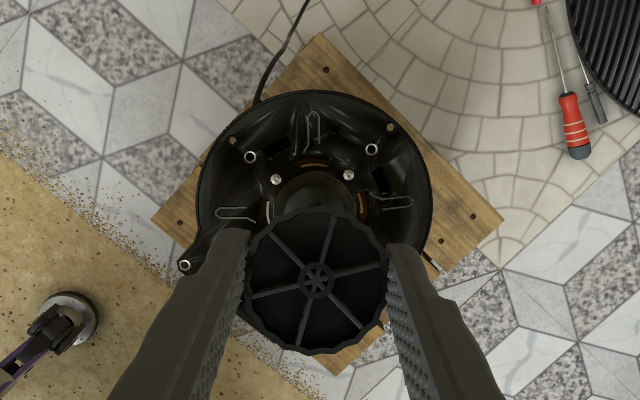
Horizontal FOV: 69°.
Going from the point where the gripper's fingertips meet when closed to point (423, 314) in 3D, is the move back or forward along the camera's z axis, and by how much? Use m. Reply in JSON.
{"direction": "back", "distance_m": 0.046}

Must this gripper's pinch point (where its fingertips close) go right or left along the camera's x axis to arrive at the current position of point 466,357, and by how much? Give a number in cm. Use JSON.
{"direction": "right", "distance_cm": 3.4}

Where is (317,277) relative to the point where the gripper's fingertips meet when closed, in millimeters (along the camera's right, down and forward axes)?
(0, 5, -14)

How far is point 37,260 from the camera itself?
0.76 meters

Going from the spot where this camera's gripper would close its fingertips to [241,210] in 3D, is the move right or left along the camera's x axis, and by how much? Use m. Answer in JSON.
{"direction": "left", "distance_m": 0.044}

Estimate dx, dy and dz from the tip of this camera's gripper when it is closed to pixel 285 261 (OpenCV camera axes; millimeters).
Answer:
(-11, 0, -9)

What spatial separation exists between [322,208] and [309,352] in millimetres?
47

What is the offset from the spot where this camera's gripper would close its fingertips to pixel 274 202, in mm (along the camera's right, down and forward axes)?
(-25, -19, 98)

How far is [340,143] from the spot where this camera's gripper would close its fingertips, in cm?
10.6

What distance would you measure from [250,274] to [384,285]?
45mm

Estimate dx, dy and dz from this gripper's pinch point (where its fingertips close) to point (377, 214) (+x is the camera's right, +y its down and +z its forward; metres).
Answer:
(0.034, -0.012, 0.102)

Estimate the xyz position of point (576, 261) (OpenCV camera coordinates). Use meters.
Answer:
(0.425, 0.102, 0.769)

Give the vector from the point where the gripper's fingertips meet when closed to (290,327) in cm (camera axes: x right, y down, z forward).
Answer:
(-0.9, 2.3, -1.0)

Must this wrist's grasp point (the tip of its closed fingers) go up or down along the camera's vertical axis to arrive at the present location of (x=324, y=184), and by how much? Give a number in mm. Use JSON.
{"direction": "up", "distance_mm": 29}

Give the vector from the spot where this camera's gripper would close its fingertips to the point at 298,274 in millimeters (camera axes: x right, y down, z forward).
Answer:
(-6, 4, -12)

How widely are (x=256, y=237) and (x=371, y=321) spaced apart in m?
0.05

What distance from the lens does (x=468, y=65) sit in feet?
2.27

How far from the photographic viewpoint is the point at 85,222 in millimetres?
742

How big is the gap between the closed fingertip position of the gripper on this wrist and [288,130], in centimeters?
10.8

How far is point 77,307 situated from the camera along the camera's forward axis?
2.465 feet
